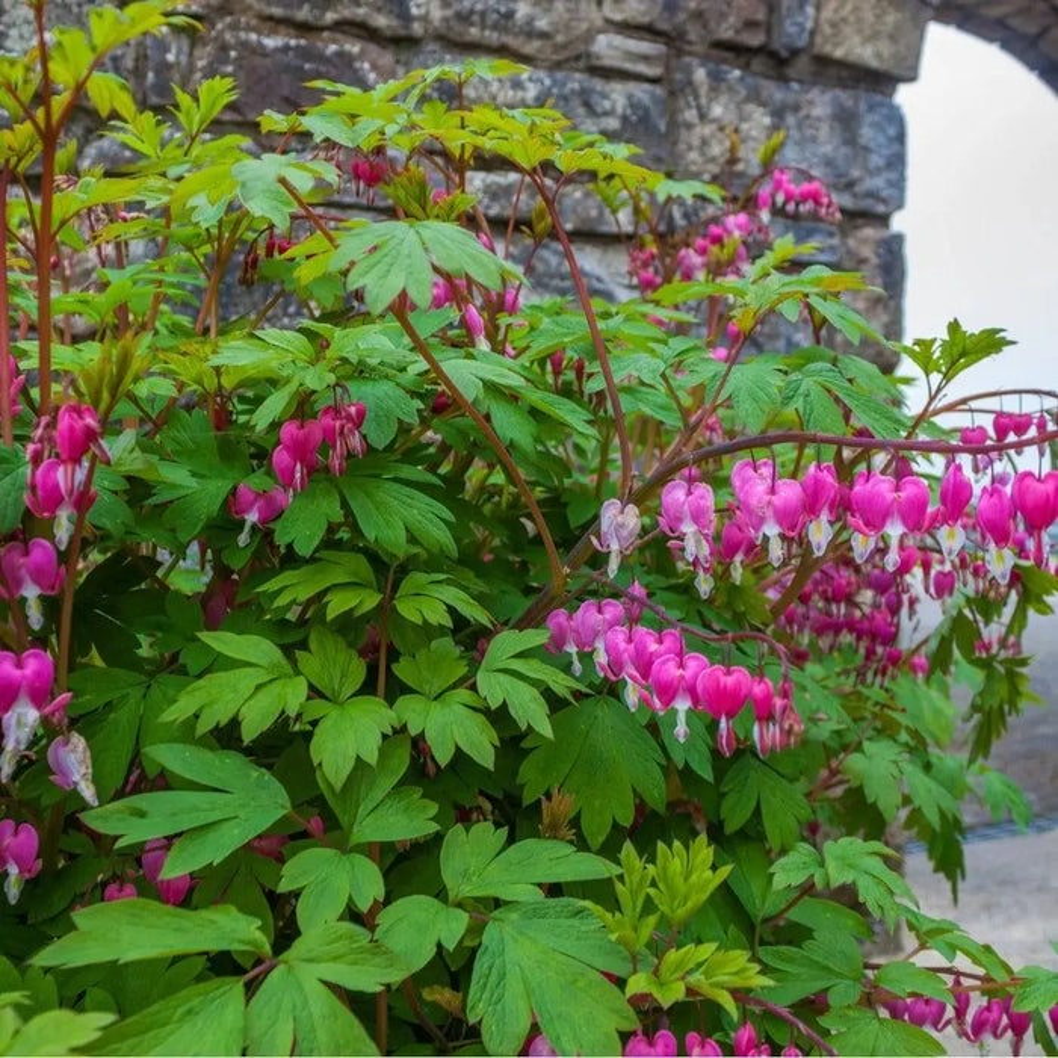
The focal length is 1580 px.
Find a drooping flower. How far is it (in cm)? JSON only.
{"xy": [691, 526], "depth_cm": 63.6}
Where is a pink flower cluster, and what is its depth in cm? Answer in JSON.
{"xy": [862, 514], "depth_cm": 61.9}
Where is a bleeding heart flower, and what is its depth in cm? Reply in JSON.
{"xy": [617, 532], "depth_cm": 64.1}
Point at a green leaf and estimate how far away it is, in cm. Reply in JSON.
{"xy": [150, 933], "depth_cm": 52.2}
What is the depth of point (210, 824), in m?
0.58
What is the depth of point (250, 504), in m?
0.67
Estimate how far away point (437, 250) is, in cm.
57.4
